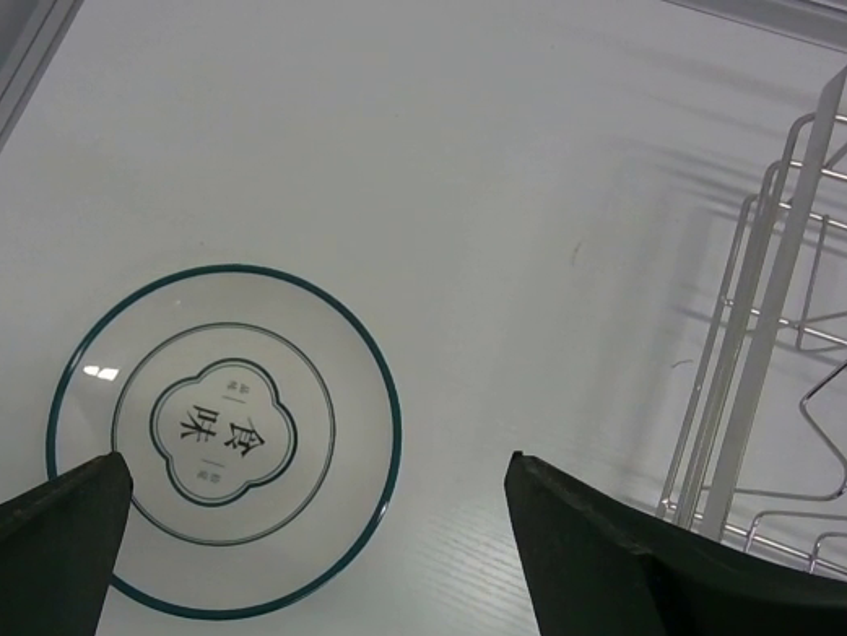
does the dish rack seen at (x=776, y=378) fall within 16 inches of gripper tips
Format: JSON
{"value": true}
